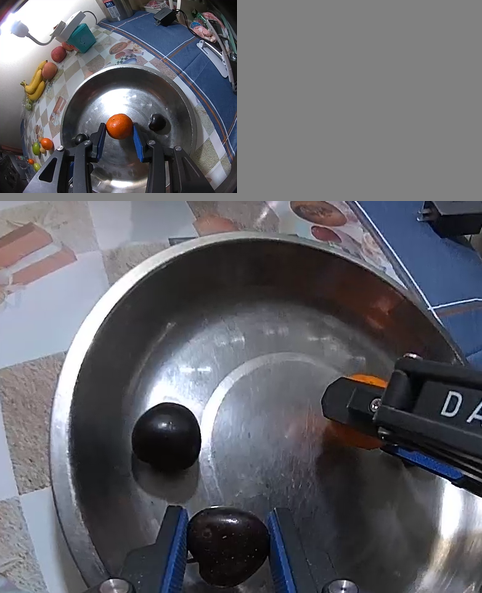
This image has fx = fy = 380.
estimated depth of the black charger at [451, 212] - 13in
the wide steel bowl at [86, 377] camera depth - 5in
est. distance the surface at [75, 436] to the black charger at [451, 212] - 16in
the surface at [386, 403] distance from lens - 3in
